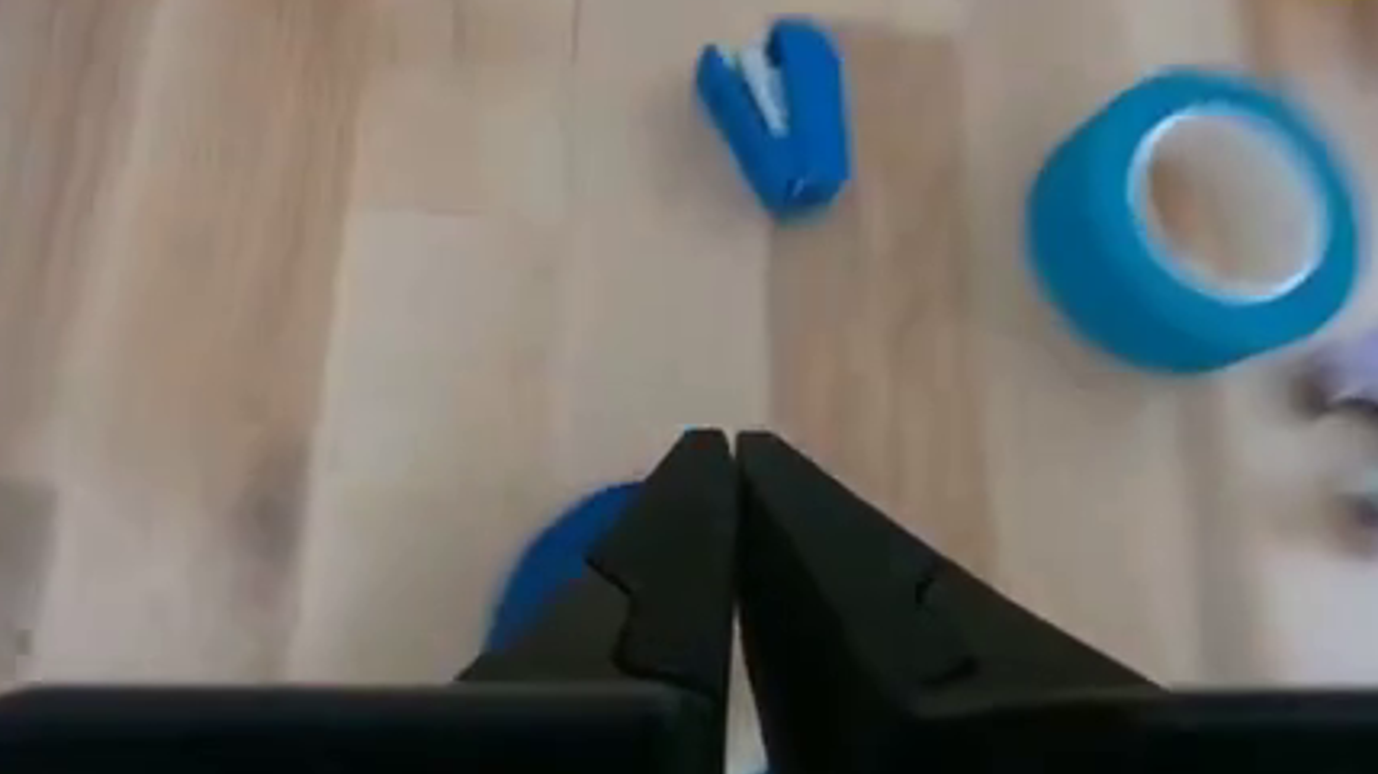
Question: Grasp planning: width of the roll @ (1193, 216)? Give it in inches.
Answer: Somewhere near 2.6 in.

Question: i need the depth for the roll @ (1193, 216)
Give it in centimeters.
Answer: 23.1 cm or so.

